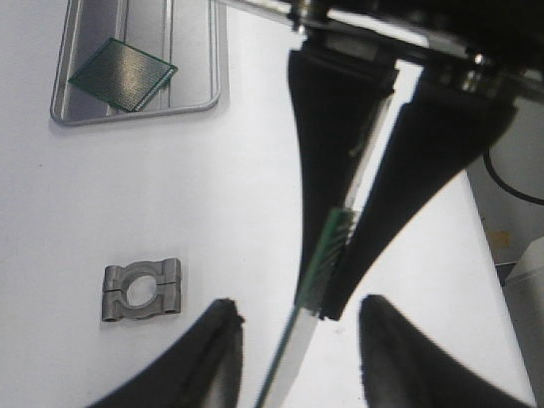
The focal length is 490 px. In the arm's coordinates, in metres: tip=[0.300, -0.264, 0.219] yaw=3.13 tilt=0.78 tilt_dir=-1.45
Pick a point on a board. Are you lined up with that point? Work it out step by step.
Board: pixel (325, 253)
Going straight down, the gripper lands at: (323, 406)
Gap right in the picture ~ 0.008 m
Gap up in the picture ~ 0.028 m
Picture right, in the arm's axes = (cos(yaw), sin(yaw)) = (cos(3.13), sin(3.13)) = (-1.000, 0.012)
Picture up, in the arm's axes = (-sin(yaw), cos(yaw)) = (-0.012, -1.000)
Move = gap right * picture right + gap up * picture up = 0.008 * (-1.000, 0.012) + 0.028 * (-0.012, -1.000) = (-0.008, -0.028) m
Target = tip + move = (0.300, -0.264) + (-0.008, -0.028) = (0.292, -0.292) m
Distance to move = sqrt((-0.008)**2 + (-0.028)**2) = 0.029 m
Lined up (within 0.02 m)? 0.029 >= 0.02, so no
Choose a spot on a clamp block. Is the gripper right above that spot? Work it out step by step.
Clamp block: pixel (143, 291)
Going straight down, the gripper lands at: (323, 406)
Gap right in the picture ~ -0.126 m
Gap up in the picture ~ 0.074 m
Picture right, in the arm's axes = (cos(yaw), sin(yaw)) = (cos(3.13), sin(3.13)) = (-1.000, 0.012)
Picture up, in the arm's axes = (-sin(yaw), cos(yaw)) = (-0.012, -1.000)
Move = gap right * picture right + gap up * picture up = -0.126 * (-1.000, 0.012) + 0.074 * (-0.012, -1.000) = (0.125, -0.076) m
Target = tip + move = (0.300, -0.264) + (0.125, -0.076) = (0.425, -0.340) m
Distance to move = sqrt(0.125**2 + (-0.076)**2) = 0.146 m
Lined up (within 0.02 m)? 0.146 >= 0.02, so no
